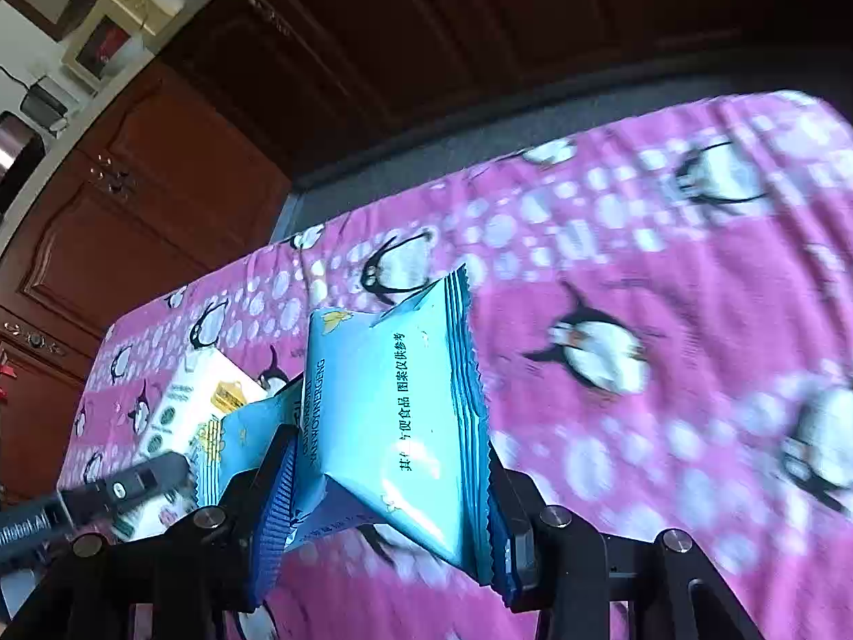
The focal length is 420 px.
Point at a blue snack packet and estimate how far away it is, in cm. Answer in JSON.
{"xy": [393, 444], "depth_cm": 9.8}
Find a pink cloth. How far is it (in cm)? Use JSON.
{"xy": [713, 268], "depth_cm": 13.8}
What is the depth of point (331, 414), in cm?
10.5
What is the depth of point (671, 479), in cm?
11.9
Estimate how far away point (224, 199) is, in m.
1.167
